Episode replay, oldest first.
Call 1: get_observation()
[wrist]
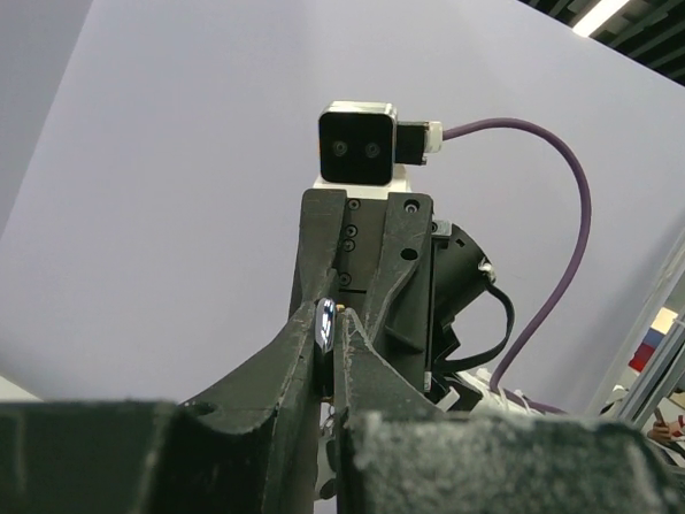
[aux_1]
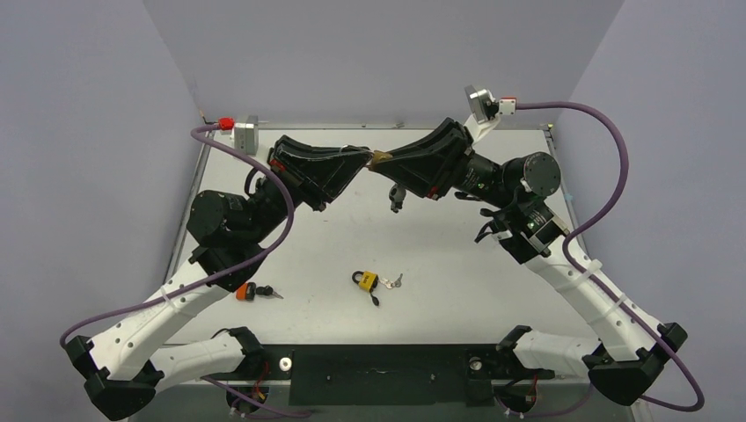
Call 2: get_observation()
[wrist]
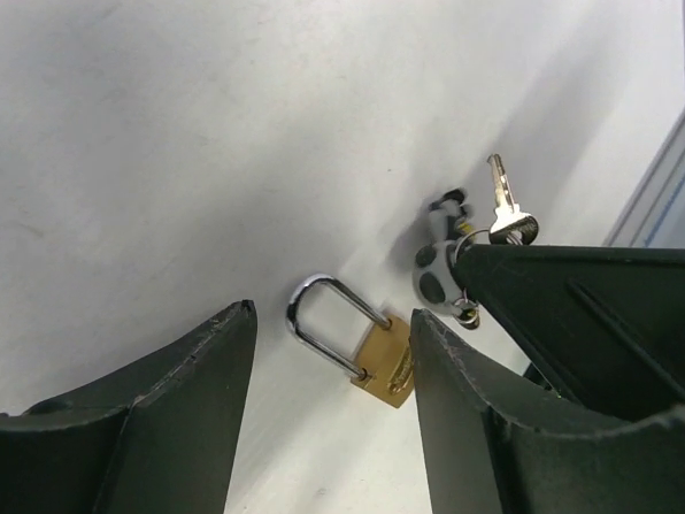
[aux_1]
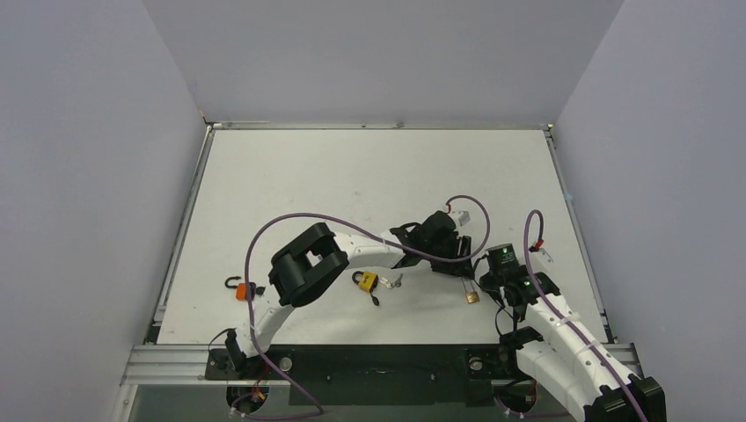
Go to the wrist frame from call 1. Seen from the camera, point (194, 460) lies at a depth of 4.3 centimeters.
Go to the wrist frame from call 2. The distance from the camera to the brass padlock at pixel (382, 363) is 18.9 centimeters.
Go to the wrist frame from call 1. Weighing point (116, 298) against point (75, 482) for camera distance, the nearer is point (75, 482).
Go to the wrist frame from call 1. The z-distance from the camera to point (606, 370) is 79.8 centimeters.
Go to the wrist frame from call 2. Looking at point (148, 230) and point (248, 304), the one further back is point (248, 304).
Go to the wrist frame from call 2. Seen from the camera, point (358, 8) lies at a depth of 15.1 centimeters.
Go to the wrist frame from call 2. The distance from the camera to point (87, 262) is 11.7 centimeters.
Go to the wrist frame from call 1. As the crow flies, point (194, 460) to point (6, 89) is 88.7 centimeters.
